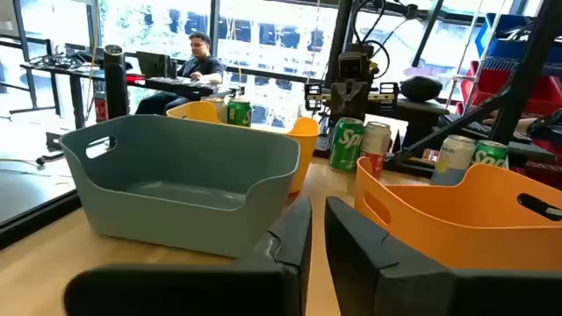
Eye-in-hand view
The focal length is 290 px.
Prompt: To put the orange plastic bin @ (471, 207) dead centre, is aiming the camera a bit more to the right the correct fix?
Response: Yes

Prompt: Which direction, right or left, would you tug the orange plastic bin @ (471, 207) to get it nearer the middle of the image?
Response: Left

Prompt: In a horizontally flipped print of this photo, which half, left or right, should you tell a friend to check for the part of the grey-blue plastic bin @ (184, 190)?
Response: Right

